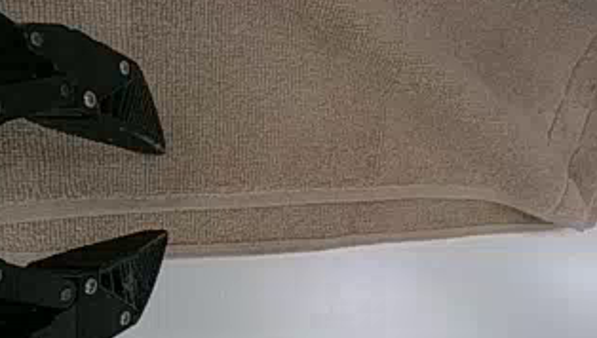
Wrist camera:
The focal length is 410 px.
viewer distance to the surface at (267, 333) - 11 inches
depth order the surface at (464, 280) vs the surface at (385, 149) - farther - The surface at (464, 280)
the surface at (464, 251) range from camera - 12 inches
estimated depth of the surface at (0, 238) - 8 inches
